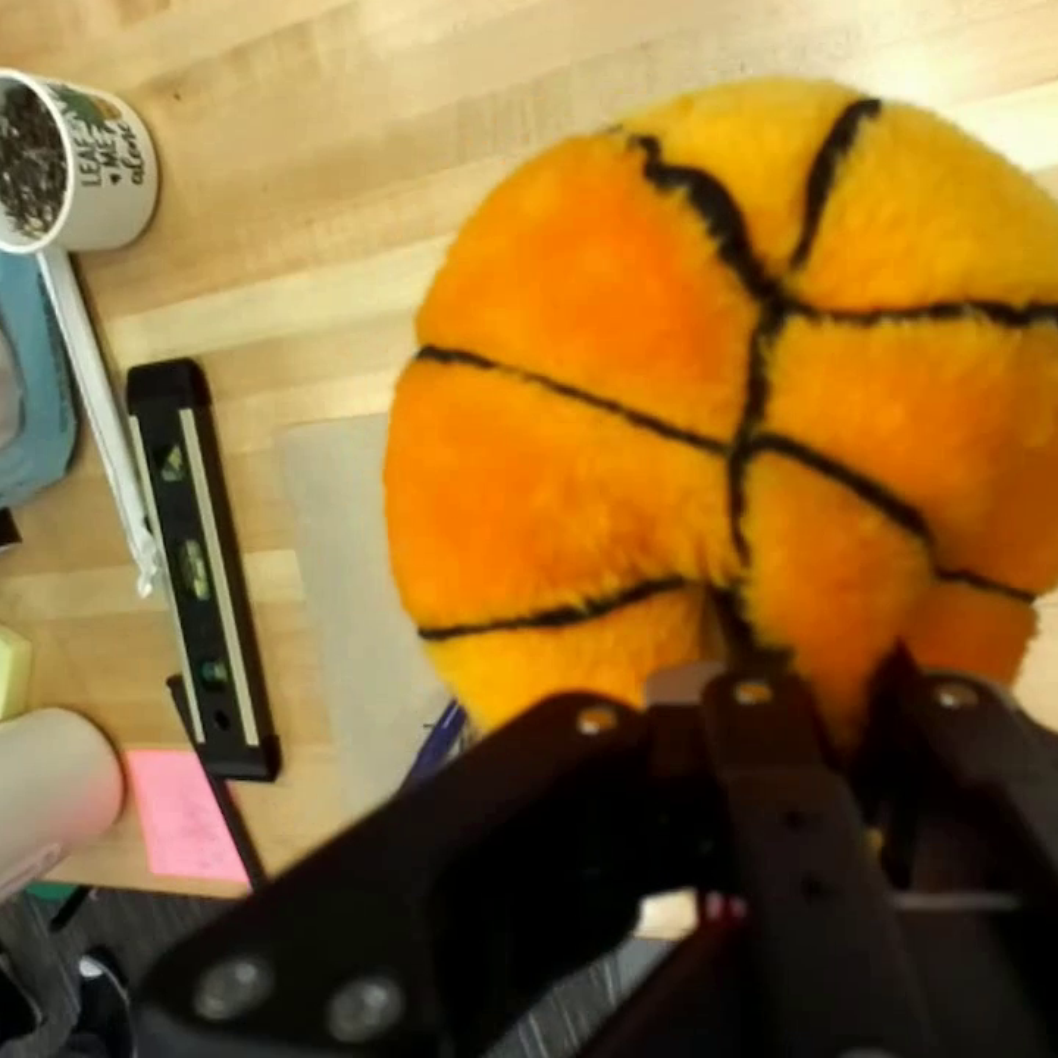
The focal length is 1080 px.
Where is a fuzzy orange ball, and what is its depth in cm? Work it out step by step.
Position in the image: (753, 387)
Edge pixels: (742, 622), (760, 81)
Size in the image = √((760 − 742)² + (622 − 81)²) = 541 px
Real size ≈ 7.2 cm
Depth = focal length × real size ÷ size in the image = 1080 × 7.2 ÷ 541 = 14.4 cm
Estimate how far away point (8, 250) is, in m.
0.49
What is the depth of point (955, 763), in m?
0.11
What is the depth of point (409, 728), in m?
0.53
